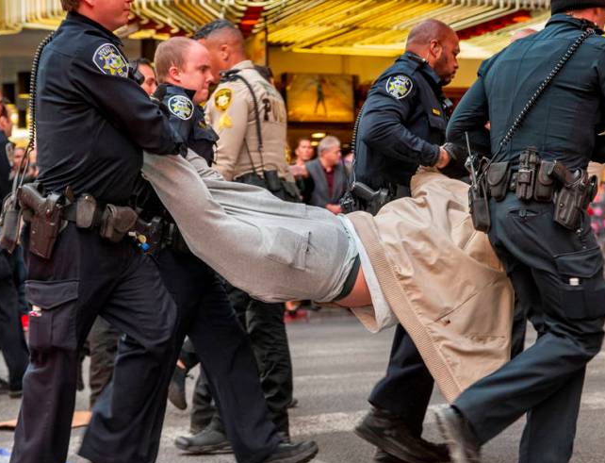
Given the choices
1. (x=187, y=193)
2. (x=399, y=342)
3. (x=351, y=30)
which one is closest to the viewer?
(x=187, y=193)

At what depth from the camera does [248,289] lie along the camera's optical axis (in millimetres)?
4664

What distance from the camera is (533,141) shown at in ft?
15.9

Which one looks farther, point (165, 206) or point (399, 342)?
point (399, 342)

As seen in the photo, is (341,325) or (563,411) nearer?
(563,411)

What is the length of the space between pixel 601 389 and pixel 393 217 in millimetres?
3743

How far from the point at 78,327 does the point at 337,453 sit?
187cm

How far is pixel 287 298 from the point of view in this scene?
4.68 meters

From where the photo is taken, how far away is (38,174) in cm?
473

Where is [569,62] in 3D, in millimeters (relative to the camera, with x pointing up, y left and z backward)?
(659, -1043, -4830)

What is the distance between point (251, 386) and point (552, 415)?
131cm

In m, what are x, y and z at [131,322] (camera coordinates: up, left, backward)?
(-0.35, 0.67, -4.83)

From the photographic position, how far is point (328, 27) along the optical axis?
18861mm

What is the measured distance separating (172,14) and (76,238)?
1204cm

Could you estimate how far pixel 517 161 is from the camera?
16.0 ft

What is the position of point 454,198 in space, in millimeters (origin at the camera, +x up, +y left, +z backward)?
(136, -630, -5120)

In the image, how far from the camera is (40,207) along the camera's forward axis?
181 inches

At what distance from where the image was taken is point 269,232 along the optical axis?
4.62 meters

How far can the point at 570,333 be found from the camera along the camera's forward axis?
4.77 metres

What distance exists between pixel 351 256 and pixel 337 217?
8.8 inches

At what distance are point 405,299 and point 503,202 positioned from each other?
56 cm

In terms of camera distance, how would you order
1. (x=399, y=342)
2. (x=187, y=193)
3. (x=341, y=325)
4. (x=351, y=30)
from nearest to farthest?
(x=187, y=193)
(x=399, y=342)
(x=341, y=325)
(x=351, y=30)

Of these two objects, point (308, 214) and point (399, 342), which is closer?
point (308, 214)
